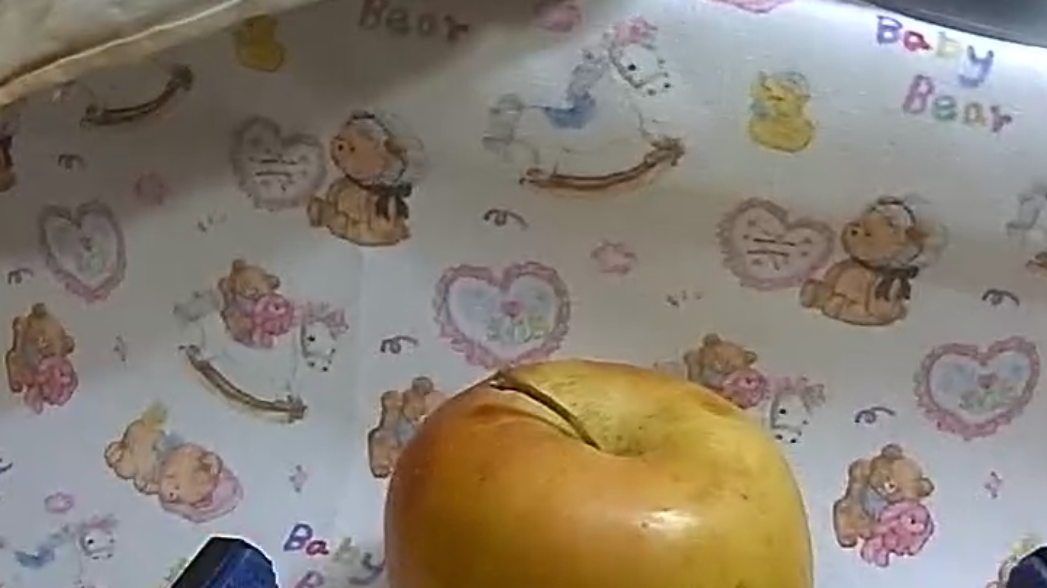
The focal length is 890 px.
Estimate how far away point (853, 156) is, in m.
0.209
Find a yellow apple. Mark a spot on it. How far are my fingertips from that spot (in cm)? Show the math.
Where the fingertips would meet: at (632, 526), depth ≈ 13.1 cm
Yellow apple: at (594, 552), depth ≈ 14.7 cm
Ahead = object depth - fingertip depth = 14.7 - 13.1 = 1.6 cm
Right of the fingertips ≈ -0.6 cm
Down from the fingertips ≈ 0.9 cm
Distance = √(ahead² + right² + down²) = √(1.6² + (-0.6)² + 0.9²) = 1.9 cm
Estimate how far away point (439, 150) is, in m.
0.218
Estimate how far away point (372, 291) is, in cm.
23.7
